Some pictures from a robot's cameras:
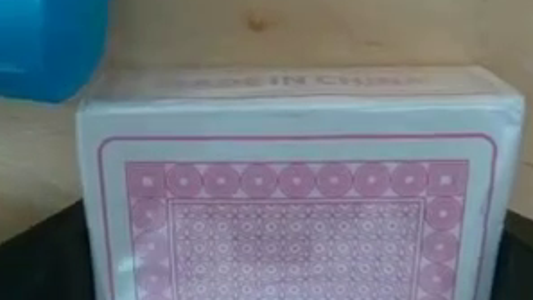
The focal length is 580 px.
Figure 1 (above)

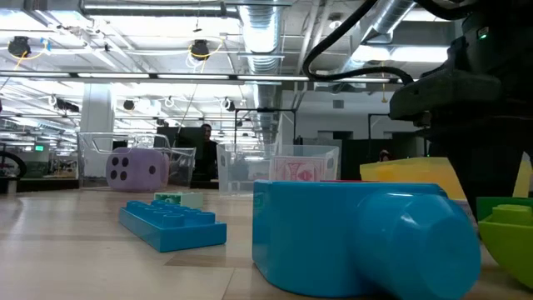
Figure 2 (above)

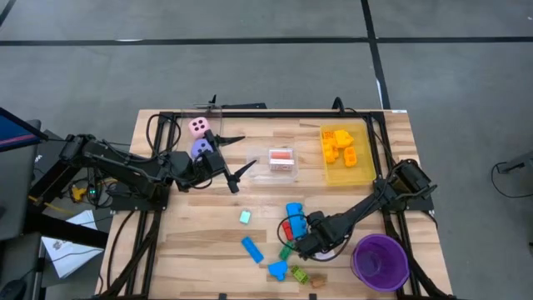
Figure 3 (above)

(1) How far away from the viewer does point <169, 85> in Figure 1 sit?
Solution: The camera is 3.5 inches from point <169, 85> in Figure 1.
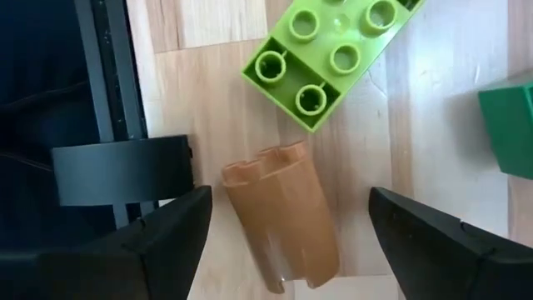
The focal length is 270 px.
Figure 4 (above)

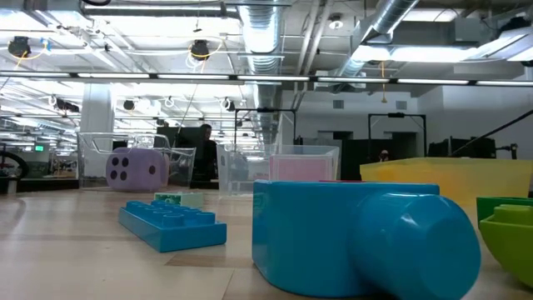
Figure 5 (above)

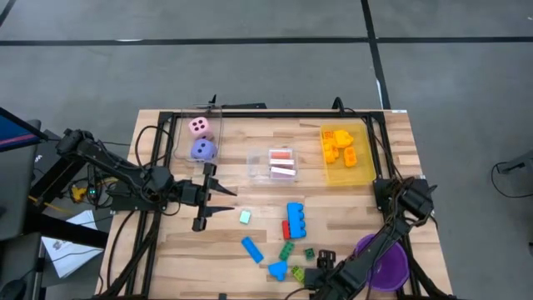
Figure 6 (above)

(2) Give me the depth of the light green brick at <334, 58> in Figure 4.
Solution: About 3.1 inches.
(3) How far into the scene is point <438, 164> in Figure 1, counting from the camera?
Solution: Its depth is about 3.4 inches.
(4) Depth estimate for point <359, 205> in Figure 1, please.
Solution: The depth is 3.5 inches.
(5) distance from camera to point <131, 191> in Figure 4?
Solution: 4.0 inches from the camera.
